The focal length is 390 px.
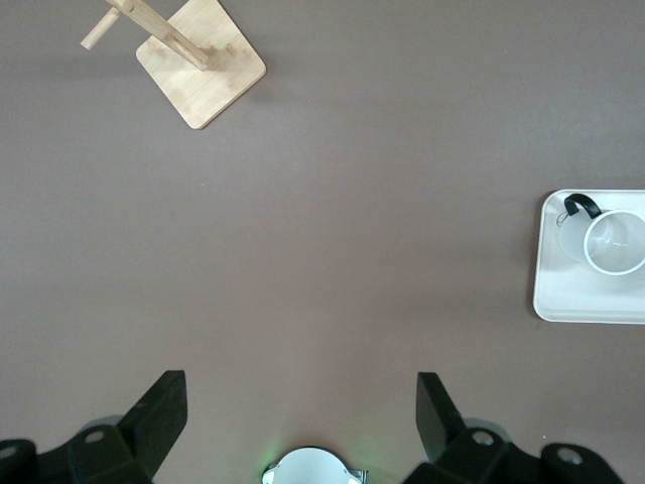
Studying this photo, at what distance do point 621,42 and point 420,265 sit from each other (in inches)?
17.78

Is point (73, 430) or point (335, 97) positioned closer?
point (335, 97)

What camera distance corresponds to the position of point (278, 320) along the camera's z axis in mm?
702

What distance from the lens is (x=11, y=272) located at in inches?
28.63

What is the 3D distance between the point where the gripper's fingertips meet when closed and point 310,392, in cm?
59.3

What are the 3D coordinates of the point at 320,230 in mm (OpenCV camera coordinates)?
(-8, -27, 670)

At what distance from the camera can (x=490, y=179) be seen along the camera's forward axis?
63.5cm

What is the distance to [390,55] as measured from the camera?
0.618 metres

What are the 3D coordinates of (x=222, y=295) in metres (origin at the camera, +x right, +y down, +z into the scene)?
(-0.186, 0.090, 0.703)

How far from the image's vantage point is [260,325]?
2.315 ft

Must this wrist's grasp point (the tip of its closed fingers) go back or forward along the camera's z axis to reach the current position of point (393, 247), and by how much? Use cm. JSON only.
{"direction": "forward", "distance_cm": 50.1}

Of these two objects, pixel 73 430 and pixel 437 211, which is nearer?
pixel 437 211

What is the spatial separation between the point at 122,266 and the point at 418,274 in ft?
1.744

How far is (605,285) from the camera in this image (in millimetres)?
645

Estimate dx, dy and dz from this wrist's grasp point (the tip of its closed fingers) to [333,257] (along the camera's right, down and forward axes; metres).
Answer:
(0.023, -0.042, 0.511)

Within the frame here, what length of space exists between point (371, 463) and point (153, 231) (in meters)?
0.588

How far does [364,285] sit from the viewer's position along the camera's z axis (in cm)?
67.9

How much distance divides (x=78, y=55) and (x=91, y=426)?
689 millimetres

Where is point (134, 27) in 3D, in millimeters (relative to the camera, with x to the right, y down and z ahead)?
(-317, -363, 643)

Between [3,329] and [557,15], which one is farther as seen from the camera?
[3,329]

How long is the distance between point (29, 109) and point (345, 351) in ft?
2.292

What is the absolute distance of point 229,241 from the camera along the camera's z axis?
0.686 metres

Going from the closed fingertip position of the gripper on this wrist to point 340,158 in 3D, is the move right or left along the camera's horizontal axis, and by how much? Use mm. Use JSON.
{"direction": "right", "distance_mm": 34}

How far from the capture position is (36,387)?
0.762 metres

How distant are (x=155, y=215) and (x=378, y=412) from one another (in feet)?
1.763
